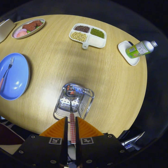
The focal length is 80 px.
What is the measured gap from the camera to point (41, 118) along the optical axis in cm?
22.9

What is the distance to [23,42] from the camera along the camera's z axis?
21.2 centimetres

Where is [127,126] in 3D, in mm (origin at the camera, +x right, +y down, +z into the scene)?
(265, 268, 318)

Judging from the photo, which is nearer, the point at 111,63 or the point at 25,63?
the point at 25,63

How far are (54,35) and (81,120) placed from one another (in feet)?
1.154

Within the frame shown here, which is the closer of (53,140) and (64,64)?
(53,140)

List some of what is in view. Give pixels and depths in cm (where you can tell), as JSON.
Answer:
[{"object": "green bottle", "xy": [139, 49]}, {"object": "spoon", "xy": [71, 109]}, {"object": "blue plate", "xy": [17, 77], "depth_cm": 20.6}, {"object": "white box", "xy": [1, 31]}, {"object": "small white dish", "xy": [133, 61], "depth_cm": 30.5}, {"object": "fork", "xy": [2, 79]}]

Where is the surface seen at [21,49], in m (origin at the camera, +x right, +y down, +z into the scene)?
(-0.257, -0.181, 0.212)

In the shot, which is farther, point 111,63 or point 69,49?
point 111,63

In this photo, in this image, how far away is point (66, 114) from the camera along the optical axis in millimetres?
243

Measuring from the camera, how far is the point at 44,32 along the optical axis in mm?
234

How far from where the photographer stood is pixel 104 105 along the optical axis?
11.00 inches

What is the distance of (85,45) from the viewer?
24.7cm

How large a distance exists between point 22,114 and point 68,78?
0.258 meters

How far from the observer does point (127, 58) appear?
29.7cm

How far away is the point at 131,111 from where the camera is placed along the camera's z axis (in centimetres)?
31.3

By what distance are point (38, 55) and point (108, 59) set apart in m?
0.271

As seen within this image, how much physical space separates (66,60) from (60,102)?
16.5cm
